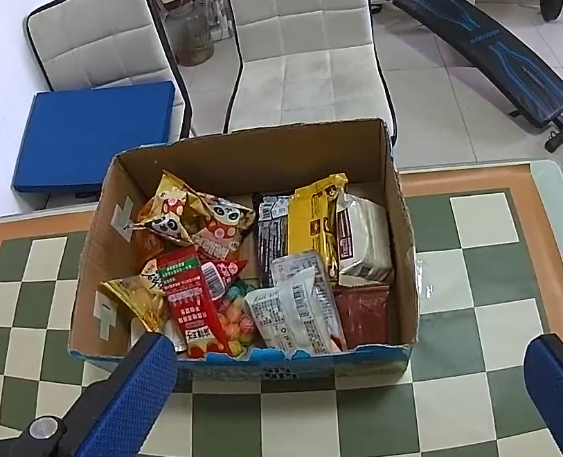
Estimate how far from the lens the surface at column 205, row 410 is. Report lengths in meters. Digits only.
0.416
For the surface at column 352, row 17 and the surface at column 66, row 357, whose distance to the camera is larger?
surface at column 352, row 17
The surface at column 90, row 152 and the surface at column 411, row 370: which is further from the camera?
surface at column 90, row 152
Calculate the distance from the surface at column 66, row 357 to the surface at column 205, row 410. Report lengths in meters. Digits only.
0.205
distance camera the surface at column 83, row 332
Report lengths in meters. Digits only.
0.391
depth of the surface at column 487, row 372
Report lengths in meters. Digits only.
0.374
